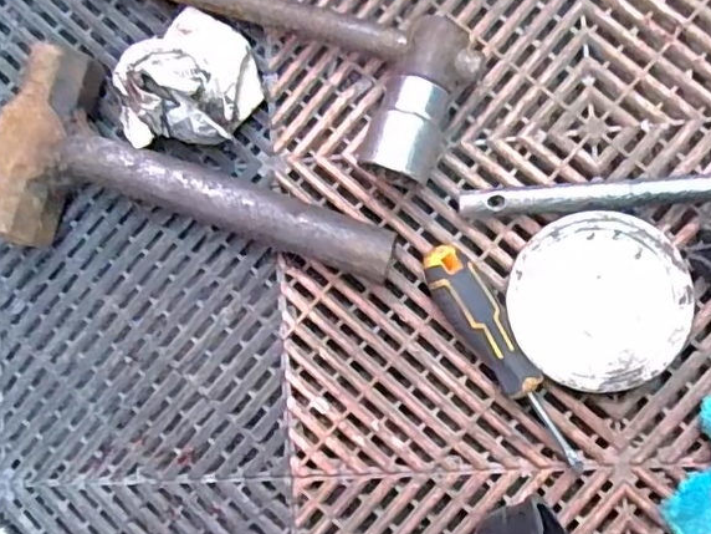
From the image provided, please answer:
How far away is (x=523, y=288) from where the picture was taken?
41.0cm

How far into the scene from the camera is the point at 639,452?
16.16 inches

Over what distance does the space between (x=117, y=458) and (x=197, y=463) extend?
0.056 m

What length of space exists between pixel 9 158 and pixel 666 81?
1.334 ft

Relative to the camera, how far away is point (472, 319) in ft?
1.301

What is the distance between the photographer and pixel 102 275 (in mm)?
474

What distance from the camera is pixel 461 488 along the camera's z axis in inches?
16.71

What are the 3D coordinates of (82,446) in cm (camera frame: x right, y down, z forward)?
(-18.1, 11.9, 46.7)

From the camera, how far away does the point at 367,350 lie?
439mm

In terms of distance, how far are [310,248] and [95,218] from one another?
0.526ft

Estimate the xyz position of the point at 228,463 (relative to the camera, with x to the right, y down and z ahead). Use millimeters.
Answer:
(-82, 126, 450)

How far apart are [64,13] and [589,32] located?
0.354 metres

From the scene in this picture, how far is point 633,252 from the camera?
0.400 m

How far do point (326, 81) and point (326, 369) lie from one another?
0.186 meters

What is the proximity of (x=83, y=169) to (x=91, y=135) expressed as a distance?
0.023 metres

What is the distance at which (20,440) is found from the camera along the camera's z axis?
1.558 feet

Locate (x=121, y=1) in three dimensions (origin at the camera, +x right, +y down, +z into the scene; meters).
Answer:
(-0.160, -0.181, 0.480)

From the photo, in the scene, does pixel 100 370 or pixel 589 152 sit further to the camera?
pixel 100 370

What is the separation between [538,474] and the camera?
0.420 meters

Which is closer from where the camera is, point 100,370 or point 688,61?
point 688,61
